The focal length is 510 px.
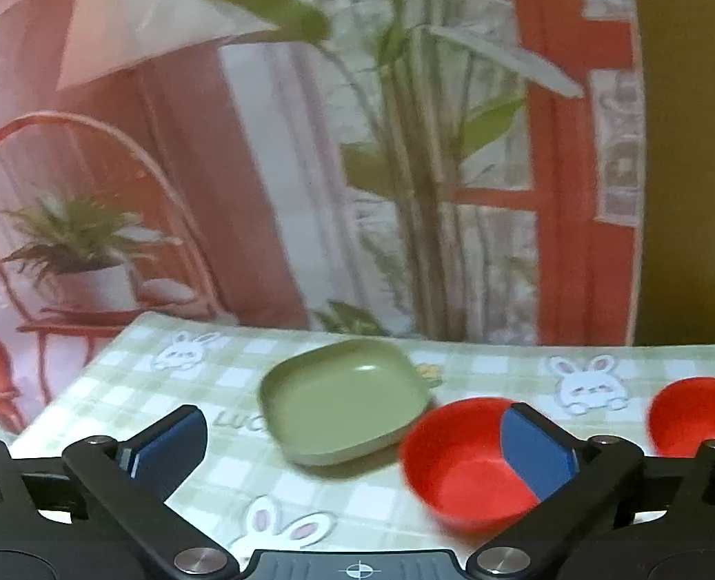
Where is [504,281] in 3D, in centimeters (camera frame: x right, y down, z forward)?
(15.7, -0.9, 54.3)

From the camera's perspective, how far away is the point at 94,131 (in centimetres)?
55.4

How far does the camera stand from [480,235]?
52.4 centimetres

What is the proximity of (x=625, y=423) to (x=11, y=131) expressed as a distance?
79.9 cm

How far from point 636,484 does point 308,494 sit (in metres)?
0.36

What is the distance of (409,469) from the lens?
1.181 ft

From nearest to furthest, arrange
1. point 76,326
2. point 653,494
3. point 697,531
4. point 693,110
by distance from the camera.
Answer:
point 697,531, point 653,494, point 693,110, point 76,326

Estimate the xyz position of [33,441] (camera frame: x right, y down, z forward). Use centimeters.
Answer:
(-37.4, 17.6, 49.7)

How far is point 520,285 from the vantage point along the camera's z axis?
53.8 cm

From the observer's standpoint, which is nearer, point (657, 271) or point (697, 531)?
point (697, 531)

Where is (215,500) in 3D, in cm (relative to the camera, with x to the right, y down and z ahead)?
(-12.1, 18.1, 40.8)

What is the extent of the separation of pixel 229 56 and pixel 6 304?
0.64 meters

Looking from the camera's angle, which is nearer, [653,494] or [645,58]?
[653,494]

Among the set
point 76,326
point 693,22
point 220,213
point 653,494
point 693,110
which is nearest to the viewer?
point 653,494

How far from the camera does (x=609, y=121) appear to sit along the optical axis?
0.41 meters

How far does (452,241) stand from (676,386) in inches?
10.79

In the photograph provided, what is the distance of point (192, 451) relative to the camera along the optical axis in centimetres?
11.5

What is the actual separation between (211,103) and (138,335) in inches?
13.69

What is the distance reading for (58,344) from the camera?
82.7cm

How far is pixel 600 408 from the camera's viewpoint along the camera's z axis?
0.43 meters

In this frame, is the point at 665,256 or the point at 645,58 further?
the point at 665,256

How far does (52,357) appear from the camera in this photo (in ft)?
2.73

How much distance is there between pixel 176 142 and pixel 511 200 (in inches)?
14.53
